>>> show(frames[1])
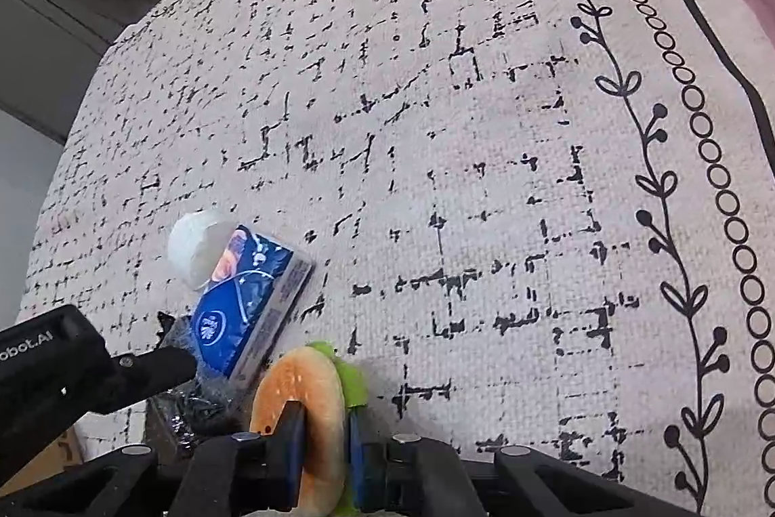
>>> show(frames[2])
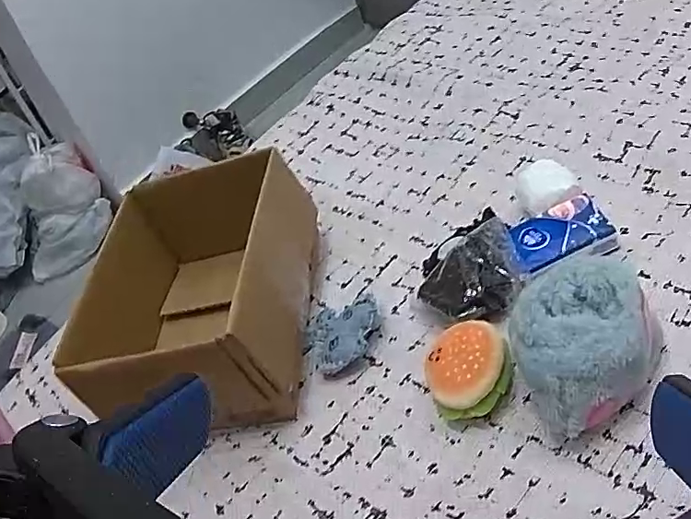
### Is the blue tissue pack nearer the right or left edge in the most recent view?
right

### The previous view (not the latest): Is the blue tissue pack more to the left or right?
left

